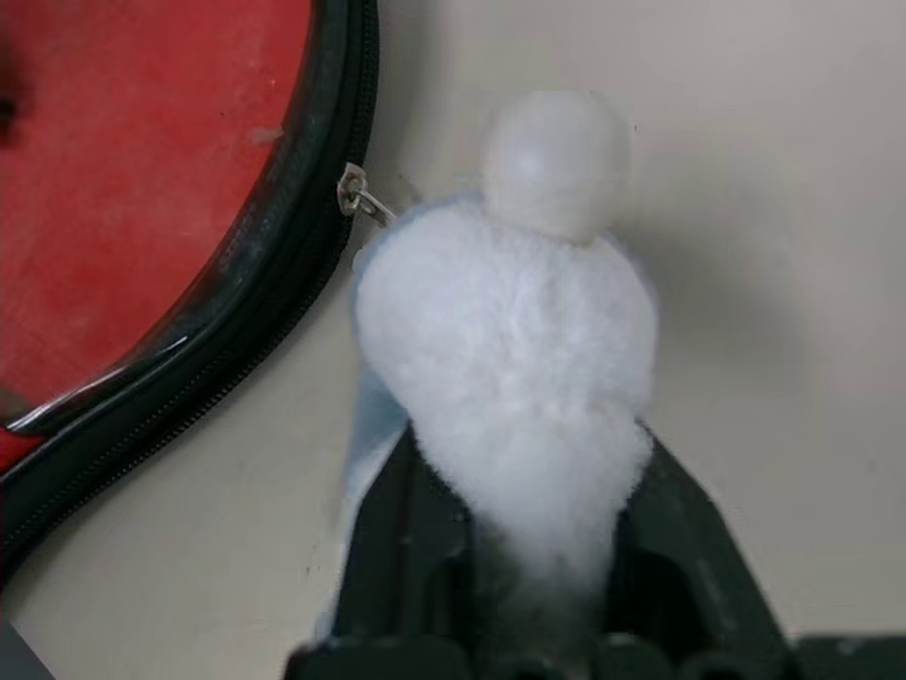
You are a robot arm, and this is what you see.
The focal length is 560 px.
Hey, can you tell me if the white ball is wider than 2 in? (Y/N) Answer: N
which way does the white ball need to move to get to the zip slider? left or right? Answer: left
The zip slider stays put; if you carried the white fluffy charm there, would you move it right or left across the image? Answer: left
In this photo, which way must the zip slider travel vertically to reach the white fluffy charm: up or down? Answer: down
